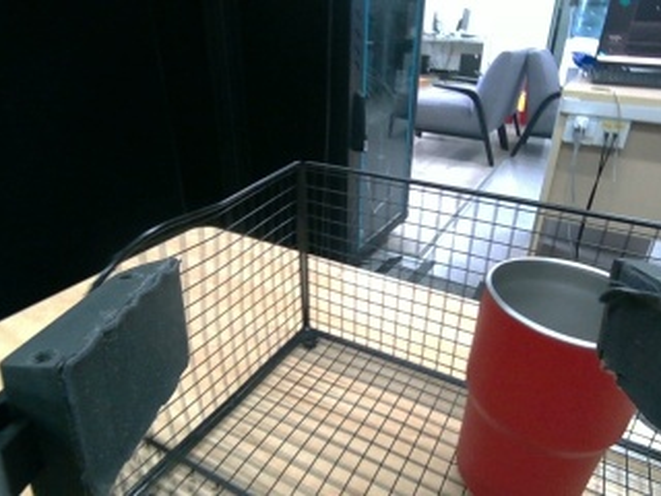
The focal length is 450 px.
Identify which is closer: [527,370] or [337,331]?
[527,370]

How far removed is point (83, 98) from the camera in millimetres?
1134

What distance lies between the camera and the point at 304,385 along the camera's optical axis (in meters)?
0.351

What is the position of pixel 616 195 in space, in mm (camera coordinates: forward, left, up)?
(1336, -885, 163)

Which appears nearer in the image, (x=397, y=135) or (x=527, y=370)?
(x=527, y=370)

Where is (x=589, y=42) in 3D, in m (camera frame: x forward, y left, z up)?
(3.643, -2.183, 1.731)

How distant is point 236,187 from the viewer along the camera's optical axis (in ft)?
5.055

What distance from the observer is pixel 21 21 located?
984 millimetres

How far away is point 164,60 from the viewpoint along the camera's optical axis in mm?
1284

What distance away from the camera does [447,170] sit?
3042 mm

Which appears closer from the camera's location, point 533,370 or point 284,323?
point 533,370

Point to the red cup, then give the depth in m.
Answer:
(538, 381), 0.194 m

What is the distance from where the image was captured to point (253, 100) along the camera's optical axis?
1.431 m

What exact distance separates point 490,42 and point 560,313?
458.9 cm

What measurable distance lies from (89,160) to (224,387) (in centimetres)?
104.8

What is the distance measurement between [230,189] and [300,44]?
0.526m

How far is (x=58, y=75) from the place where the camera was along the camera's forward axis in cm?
107.4

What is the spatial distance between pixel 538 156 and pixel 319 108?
2.653 metres
